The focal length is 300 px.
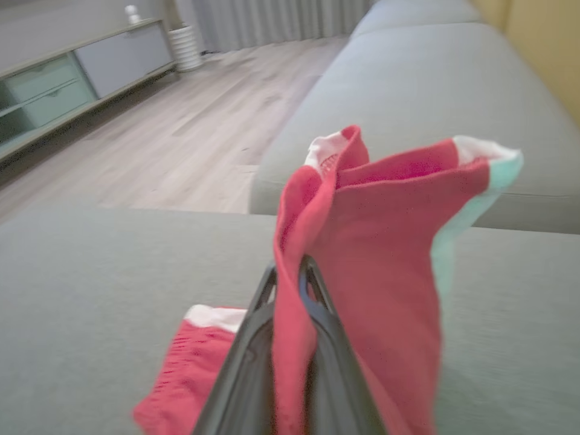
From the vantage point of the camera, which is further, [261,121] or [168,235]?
[261,121]

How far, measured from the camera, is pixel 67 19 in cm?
217.0

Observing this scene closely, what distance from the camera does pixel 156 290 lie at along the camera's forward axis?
0.298 m

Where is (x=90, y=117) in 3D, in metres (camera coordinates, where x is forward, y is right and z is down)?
(2.388, -1.578, -0.792)

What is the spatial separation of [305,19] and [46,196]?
9.382 feet

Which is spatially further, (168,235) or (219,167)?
(219,167)

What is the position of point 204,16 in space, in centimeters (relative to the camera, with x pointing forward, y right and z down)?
(338.9, -93.6, -219.7)

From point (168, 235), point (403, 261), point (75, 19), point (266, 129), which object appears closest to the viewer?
point (403, 261)

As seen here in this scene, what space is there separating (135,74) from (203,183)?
1.659 m

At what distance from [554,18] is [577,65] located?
0.229 m

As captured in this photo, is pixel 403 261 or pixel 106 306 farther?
pixel 106 306

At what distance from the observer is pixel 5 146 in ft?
5.397

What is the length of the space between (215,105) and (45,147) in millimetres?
1217

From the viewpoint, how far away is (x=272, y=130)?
5.126ft

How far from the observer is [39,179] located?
162.5cm

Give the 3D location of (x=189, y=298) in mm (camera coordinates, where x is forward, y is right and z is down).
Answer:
(282, -97, 78)

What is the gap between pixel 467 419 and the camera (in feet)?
0.559

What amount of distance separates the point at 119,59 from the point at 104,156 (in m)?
0.947

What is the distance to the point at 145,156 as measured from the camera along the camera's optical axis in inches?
62.56

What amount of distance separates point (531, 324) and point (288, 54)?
3022 mm

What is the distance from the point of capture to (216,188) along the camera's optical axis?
121.1 centimetres

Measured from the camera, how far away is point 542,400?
17.2cm

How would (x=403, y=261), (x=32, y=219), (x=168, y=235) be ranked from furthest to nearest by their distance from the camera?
(x=32, y=219)
(x=168, y=235)
(x=403, y=261)
